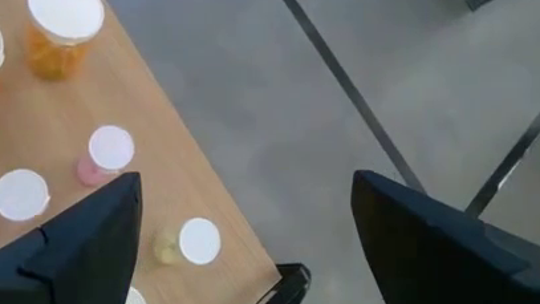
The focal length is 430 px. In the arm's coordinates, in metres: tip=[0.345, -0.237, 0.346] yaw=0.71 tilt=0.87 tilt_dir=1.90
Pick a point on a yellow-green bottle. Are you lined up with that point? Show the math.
Yellow-green bottle: pixel (191, 243)
Going straight down, the gripper lands at: (100, 264)
Gap right in the picture: about 0.040 m
Gap up in the picture: about 0.009 m
Picture right, in the arm's axes = (cos(yaw), sin(yaw)) = (cos(0.71), sin(0.71)) = (0.758, 0.652)
Picture up, in the arm's axes = (-sin(yaw), cos(yaw)) = (-0.652, 0.758)
Move = gap right * picture right + gap up * picture up = 0.040 * (0.758, 0.652) + 0.009 * (-0.652, 0.758) = (0.024, 0.033) m
Target = tip + move = (0.345, -0.237) + (0.024, 0.033) = (0.369, -0.204) m
Length of the move = sqrt(0.024^2 + 0.033^2) = 0.041 m
Lined up (within 0.02 m)? 0.041 >= 0.02, so no
